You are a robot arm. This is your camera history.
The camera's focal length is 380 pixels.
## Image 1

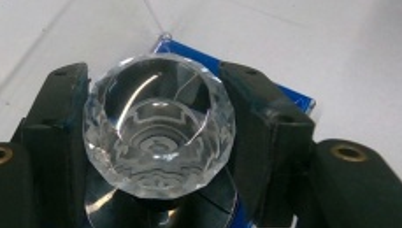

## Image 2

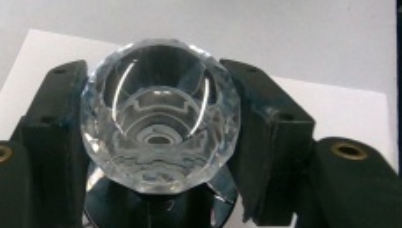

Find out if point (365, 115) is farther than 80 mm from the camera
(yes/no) Yes
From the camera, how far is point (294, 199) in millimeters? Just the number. 84
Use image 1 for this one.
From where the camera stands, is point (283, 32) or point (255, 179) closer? point (255, 179)
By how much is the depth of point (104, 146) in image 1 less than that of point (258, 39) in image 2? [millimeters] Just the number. 82
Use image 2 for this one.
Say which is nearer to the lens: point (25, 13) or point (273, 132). point (273, 132)
